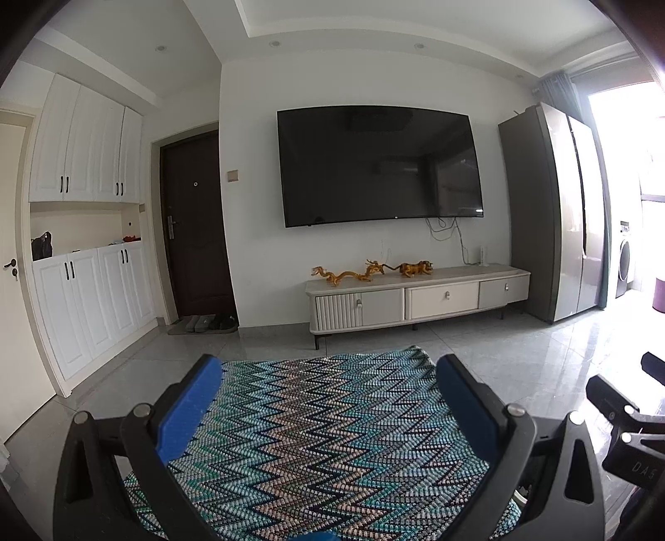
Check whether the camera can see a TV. yes
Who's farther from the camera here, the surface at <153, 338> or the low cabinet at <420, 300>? the surface at <153, 338>
